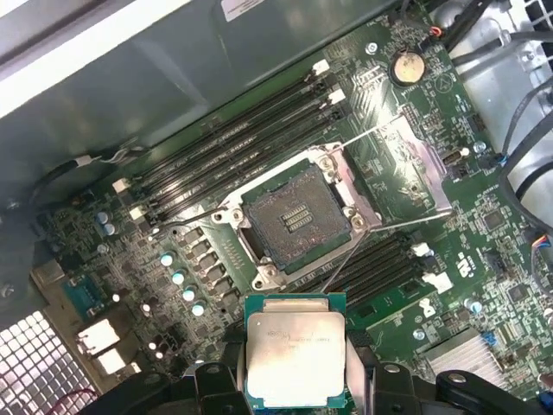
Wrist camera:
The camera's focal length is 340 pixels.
Input: The empty square socket located at <295, 220> — depth? Give it in millimeters. Number only.
Output: 240
Input: Estimate the distance between the camera and the cpu located at <295, 353>. Give it in millimeters. Number only.
Output: 143
Input: I want to know how far the cpu located at <295, 353> is from the empty square socket located at <295, 220>. Give it in millimeters. Number only.
Output: 111
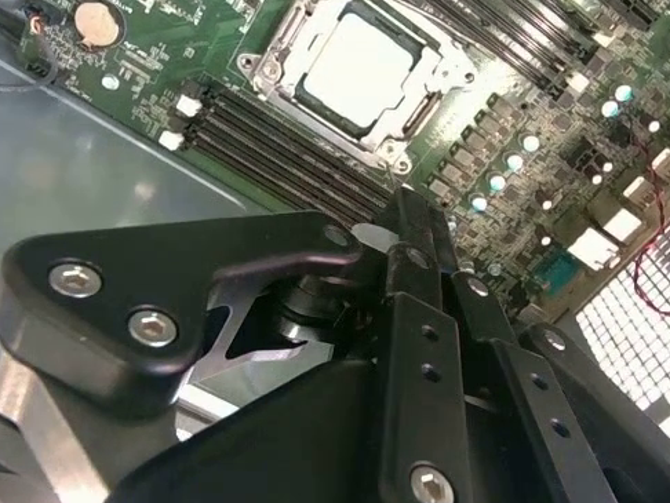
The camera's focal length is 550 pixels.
Input: The cpu located at <361, 64> — depth? Give it in millimeters. Number only.
Output: 260
Input: Estimate the distance between the camera and the surface at <644, 29>. Give it in millimeters. Number only.
Output: 242
Input: I want to know how far the cpu located at <361, 64> is from the surface at <594, 193>. Give it in millimeters. Number only.
Output: 146
